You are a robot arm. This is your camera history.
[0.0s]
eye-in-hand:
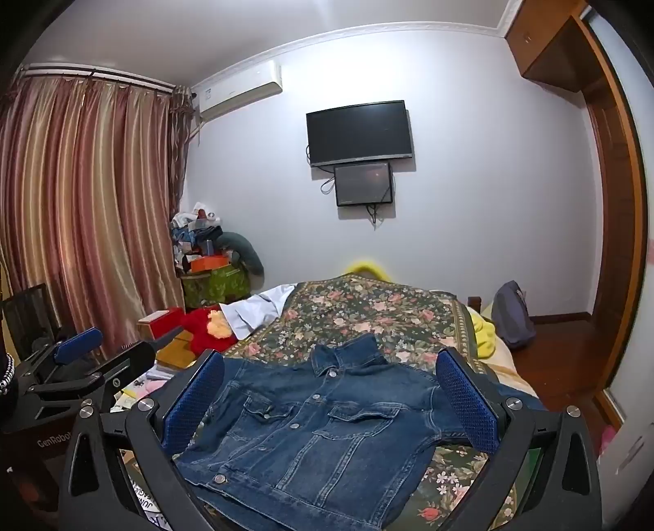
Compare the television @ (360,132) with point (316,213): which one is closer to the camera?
the television @ (360,132)
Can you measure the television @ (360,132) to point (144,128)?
1.90 m
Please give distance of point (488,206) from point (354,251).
1.07 m
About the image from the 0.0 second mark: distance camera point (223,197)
2.08 m
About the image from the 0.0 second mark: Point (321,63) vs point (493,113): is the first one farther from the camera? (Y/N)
Y
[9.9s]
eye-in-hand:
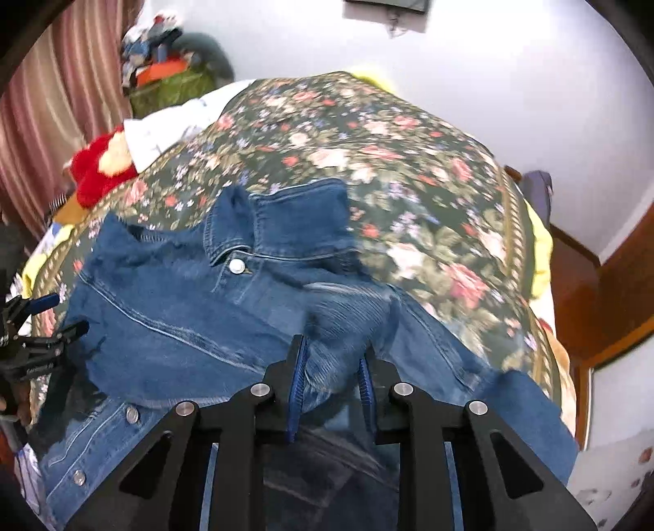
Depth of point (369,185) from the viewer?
0.29 m
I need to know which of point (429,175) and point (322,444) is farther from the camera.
point (429,175)
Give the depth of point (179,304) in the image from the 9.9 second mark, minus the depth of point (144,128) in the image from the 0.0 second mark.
-1.25 m
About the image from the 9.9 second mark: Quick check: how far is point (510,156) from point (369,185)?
1.39 m
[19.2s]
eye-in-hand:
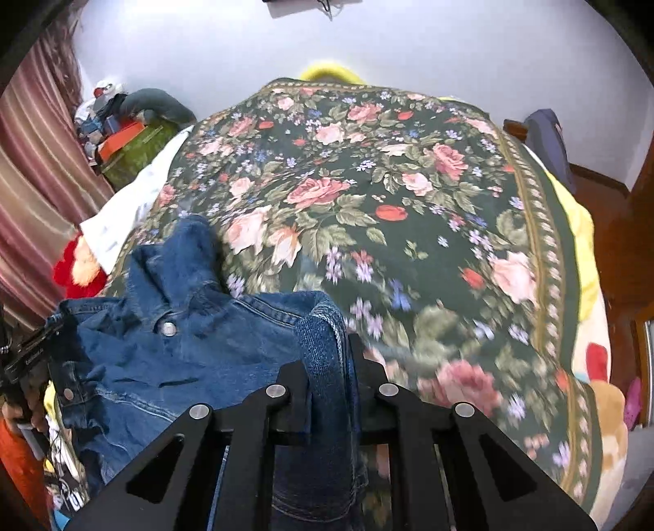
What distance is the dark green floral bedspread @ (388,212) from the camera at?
0.21 m
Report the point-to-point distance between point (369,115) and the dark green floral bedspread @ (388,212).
0.29 m
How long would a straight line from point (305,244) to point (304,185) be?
0.09 m
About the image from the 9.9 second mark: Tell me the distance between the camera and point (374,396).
0.08 m
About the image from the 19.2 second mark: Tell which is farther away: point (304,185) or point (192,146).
point (192,146)
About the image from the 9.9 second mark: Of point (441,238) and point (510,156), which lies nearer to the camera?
point (441,238)
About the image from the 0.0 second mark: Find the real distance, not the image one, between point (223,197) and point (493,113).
2.38 m
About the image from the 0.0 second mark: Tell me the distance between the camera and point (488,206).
1.49 m
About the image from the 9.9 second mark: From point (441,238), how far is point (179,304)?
0.31 m
